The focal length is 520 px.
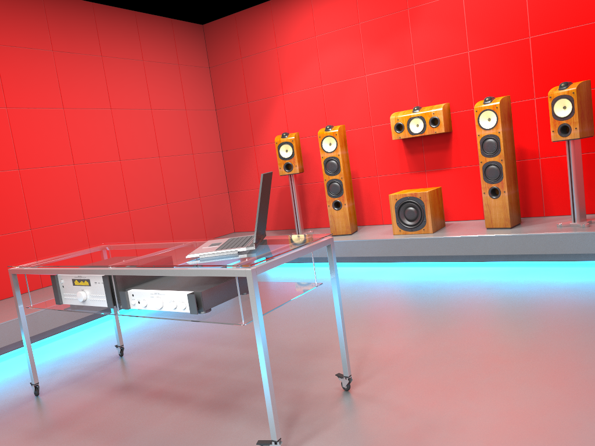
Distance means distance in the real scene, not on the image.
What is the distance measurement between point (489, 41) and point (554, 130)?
3.61ft

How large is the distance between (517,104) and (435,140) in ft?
2.51

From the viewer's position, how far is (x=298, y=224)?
17.1 ft

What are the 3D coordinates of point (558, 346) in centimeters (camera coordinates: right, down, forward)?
(120, 57, 237)

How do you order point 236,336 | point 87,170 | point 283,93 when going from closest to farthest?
point 236,336, point 87,170, point 283,93

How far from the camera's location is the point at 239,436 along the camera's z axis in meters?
1.96

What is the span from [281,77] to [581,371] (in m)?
4.35

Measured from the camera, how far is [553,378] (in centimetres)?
207

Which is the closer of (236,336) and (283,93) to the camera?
(236,336)

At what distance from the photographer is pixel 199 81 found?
5988 mm

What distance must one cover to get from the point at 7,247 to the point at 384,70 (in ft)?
12.0

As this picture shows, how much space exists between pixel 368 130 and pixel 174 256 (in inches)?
137

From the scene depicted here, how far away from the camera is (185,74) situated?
19.1ft

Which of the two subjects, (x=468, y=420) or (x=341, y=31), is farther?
(x=341, y=31)

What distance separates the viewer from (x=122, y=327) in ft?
12.2

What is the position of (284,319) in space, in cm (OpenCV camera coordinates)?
(-9, 63, 337)

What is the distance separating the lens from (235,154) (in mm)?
6152

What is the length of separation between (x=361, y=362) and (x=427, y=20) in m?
3.43

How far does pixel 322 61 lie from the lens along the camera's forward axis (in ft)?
17.4

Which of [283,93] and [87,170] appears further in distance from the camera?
[283,93]

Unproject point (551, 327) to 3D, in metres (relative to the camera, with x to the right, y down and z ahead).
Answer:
(1.28, 0.53, 2.60)

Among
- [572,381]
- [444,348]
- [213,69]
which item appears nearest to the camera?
[572,381]

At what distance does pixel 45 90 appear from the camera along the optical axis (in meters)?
4.43
